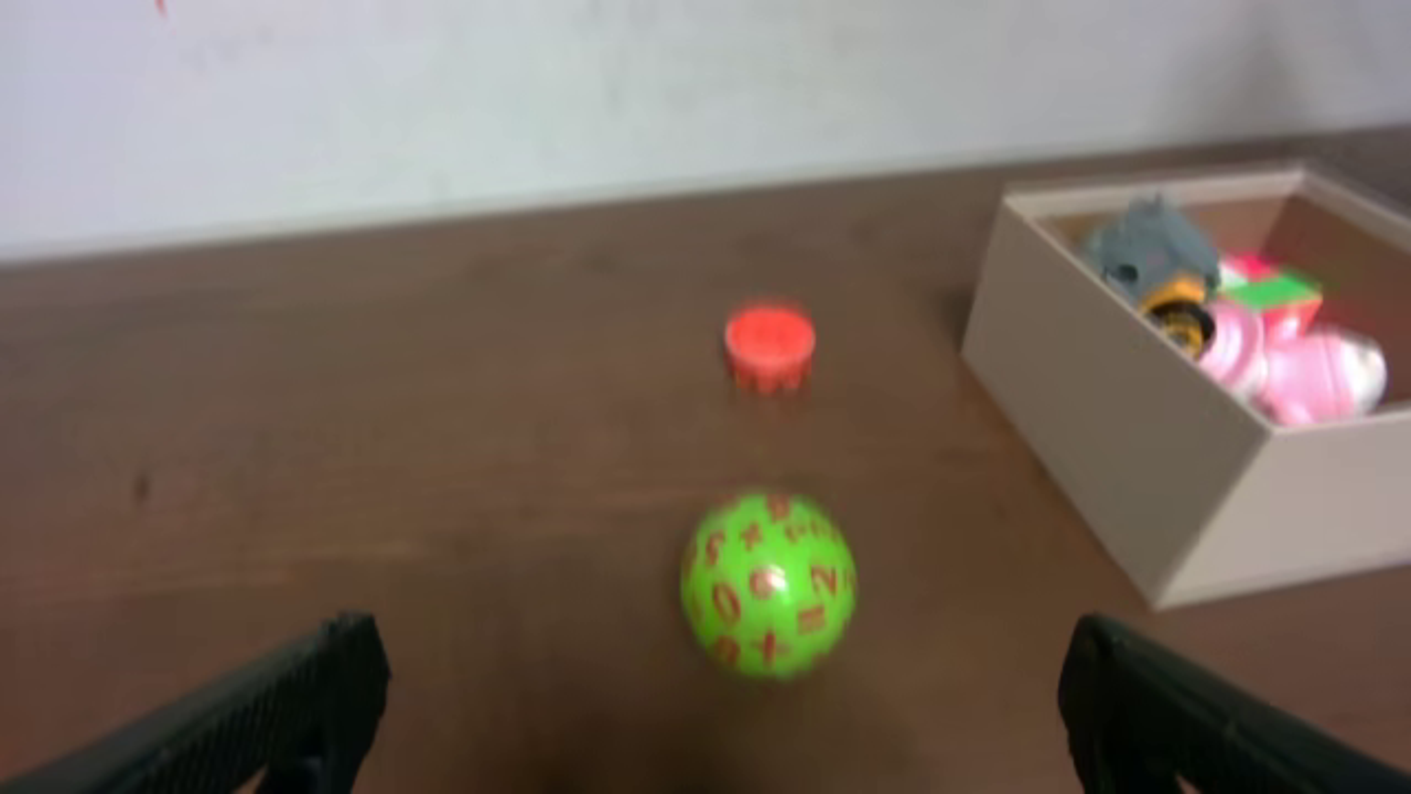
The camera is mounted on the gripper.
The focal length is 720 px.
The true width of the green ball seen at [766, 563] is 61 mm.
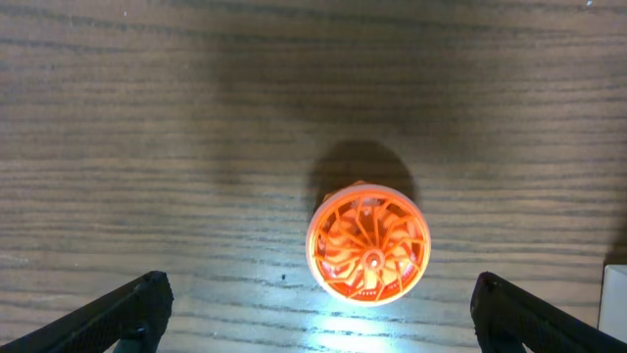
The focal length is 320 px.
The true width of the orange slotted toy seen at [368, 240] is 51 mm.
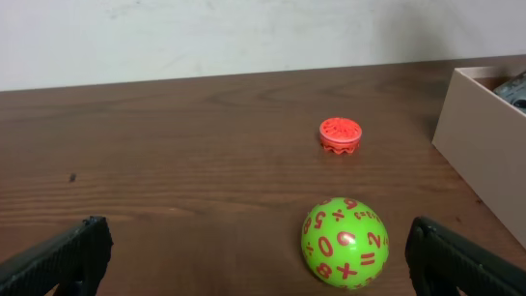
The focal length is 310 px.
The true width of the orange disc seen at [340, 130] is 49 mm.
